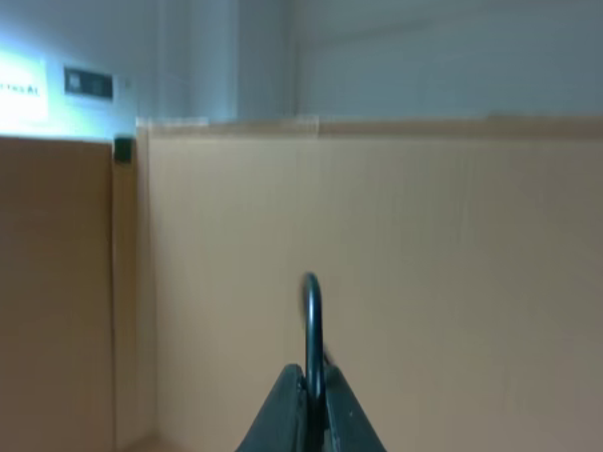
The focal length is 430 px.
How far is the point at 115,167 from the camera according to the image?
101.3 cm

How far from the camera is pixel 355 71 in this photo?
2458mm

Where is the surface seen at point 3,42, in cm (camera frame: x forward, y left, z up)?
(210.5, 143.3, 88.6)

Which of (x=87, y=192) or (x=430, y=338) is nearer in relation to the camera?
(x=430, y=338)

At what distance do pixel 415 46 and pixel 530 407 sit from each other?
2.060m

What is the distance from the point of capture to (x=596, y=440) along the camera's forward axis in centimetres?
55.1

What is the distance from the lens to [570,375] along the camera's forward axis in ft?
1.853

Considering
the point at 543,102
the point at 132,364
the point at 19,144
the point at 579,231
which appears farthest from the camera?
the point at 543,102

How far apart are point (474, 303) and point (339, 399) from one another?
2.025ft

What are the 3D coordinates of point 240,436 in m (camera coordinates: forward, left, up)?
(0.949, 0.132, -0.463)

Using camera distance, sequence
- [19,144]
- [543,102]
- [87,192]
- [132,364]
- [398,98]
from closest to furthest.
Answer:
[19,144]
[87,192]
[132,364]
[543,102]
[398,98]

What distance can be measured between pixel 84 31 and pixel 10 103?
1.799 feet

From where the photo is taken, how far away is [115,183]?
1.015 m

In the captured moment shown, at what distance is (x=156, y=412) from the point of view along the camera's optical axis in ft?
3.677

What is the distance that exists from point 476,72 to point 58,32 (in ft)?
6.994

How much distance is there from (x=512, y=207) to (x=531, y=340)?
188 mm

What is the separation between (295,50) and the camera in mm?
2674

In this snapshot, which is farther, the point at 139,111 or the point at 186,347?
the point at 139,111

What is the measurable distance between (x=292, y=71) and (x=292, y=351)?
2206 millimetres

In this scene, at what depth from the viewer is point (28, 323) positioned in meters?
0.893

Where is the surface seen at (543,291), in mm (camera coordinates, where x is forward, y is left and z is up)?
(578, -331, -89)

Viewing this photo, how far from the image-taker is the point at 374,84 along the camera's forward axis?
240.0 cm

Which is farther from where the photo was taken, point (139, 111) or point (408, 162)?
point (139, 111)
